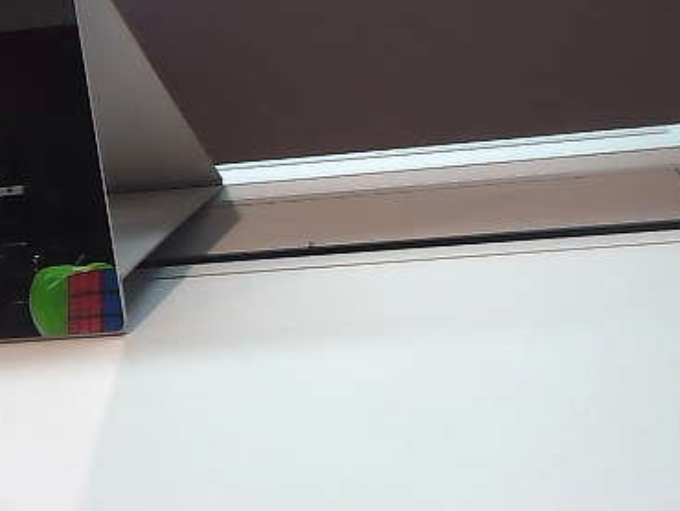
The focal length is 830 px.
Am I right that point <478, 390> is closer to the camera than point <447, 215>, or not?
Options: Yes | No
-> Yes
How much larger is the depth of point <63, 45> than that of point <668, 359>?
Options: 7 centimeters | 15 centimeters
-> 7 centimeters
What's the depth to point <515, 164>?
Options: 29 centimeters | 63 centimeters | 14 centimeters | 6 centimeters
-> 63 centimeters
